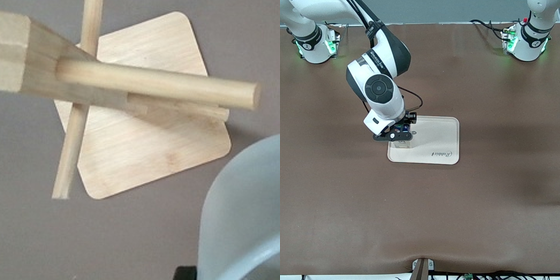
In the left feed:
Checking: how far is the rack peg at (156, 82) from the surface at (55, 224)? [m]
approx. 0.375 metres
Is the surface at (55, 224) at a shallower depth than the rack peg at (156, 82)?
no
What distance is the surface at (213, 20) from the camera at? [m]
approx. 0.476 metres
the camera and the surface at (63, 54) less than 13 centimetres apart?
no
